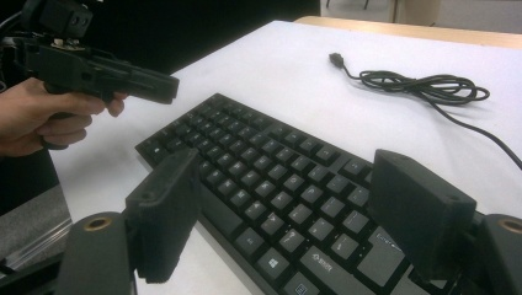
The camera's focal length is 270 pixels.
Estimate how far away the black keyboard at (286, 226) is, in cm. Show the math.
Actual size ≈ 12.7 cm
Edges: (241, 266), (363, 158)
Apparent size = √((363 − 241)² + (266 − 158)²) = 163 px
Distance = focal length × actual size ÷ apparent size = 270 × 12.7 ÷ 163 = 21.0 cm
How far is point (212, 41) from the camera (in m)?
0.65
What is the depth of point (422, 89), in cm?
28.6
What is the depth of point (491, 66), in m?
0.31
